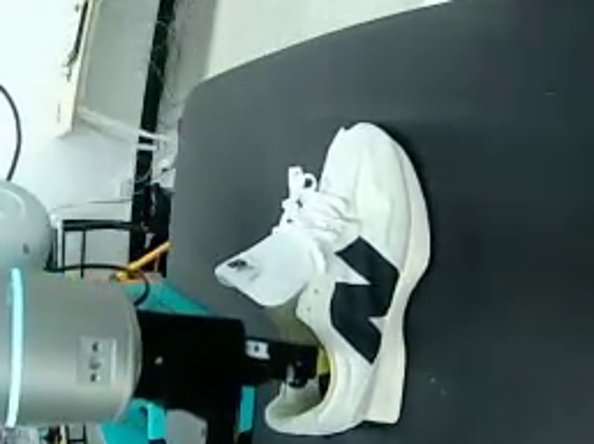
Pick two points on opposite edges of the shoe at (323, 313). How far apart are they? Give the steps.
Real span ≈ 24.8 cm
Edges: (323, 165), (323, 433)
Apparent span = 433 - 165 = 268 px
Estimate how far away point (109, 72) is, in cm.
308.7
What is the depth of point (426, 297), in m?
0.423
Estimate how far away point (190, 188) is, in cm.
86.6
